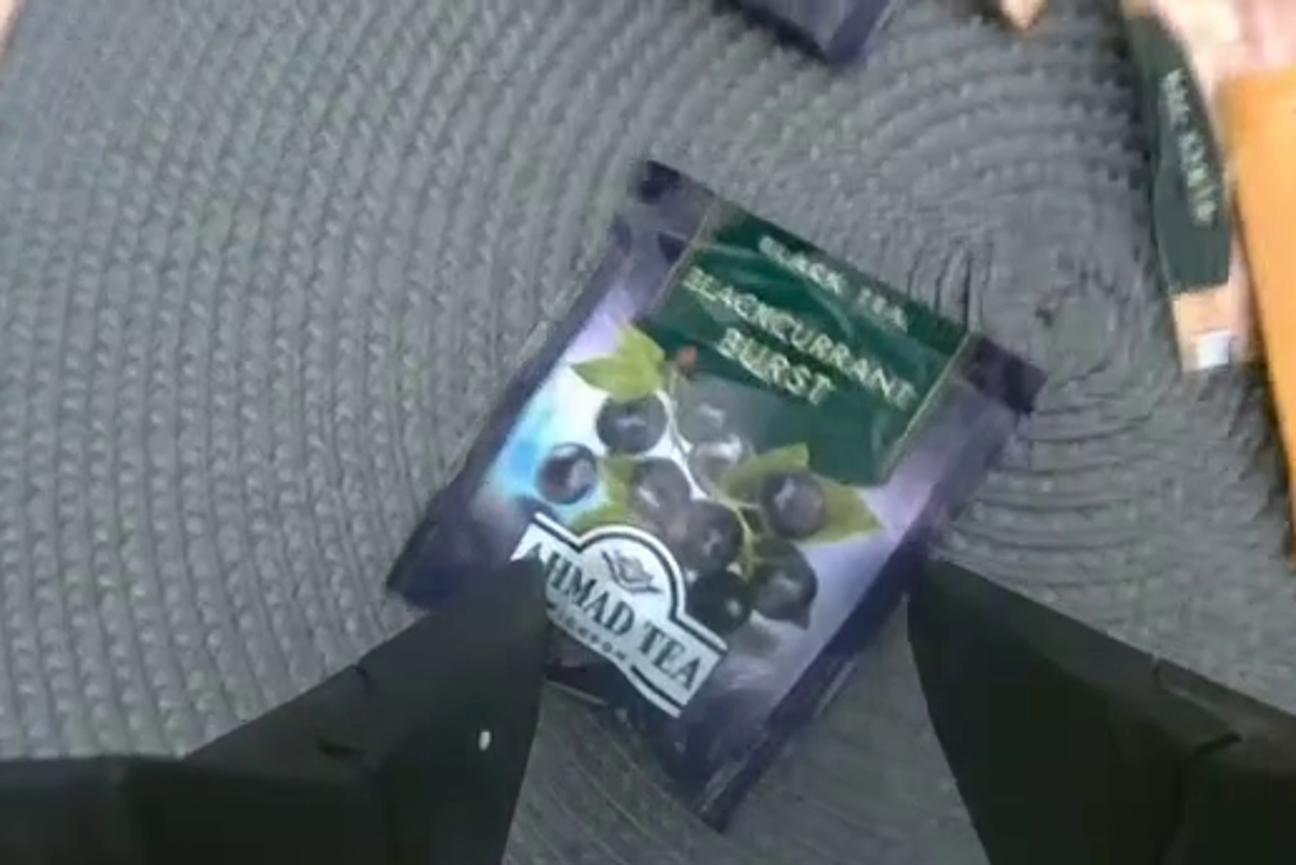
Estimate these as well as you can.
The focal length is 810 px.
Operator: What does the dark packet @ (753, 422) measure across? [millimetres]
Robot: Something like 61 mm.
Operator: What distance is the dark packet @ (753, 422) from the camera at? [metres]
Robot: Approximately 0.11 m.
